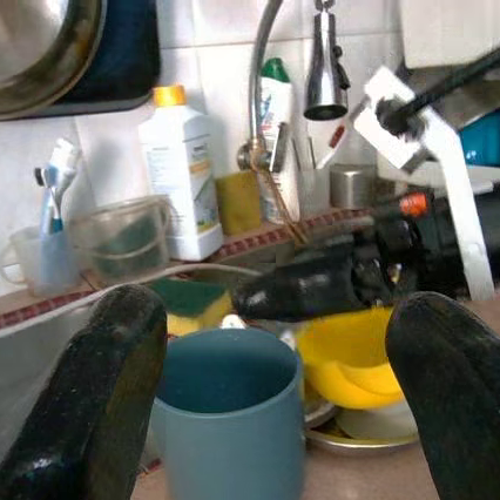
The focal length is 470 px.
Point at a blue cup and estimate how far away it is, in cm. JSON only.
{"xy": [244, 466], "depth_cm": 22.5}
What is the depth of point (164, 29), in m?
0.645
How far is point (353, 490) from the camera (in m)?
0.281
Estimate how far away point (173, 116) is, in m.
0.591
